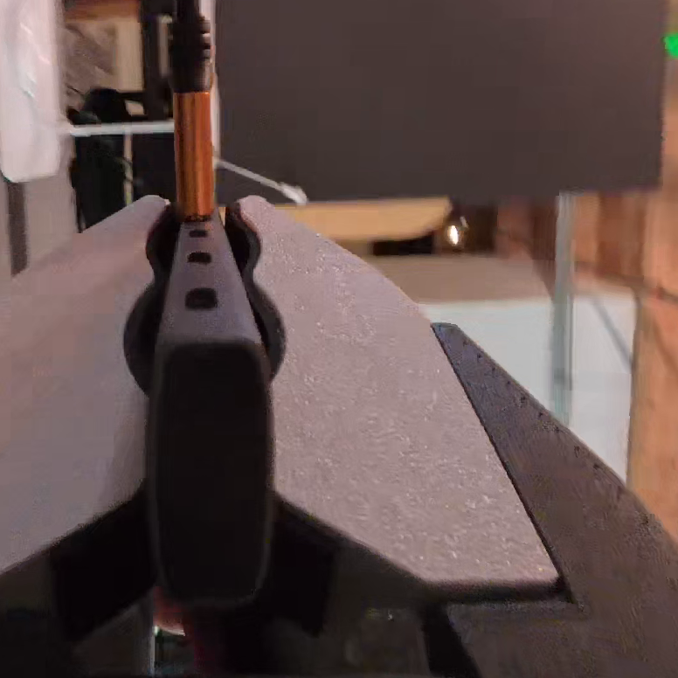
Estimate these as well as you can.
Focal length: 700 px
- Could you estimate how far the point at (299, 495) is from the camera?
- 75 mm.
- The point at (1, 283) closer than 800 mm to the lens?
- Yes.
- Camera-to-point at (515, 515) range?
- 78 mm.
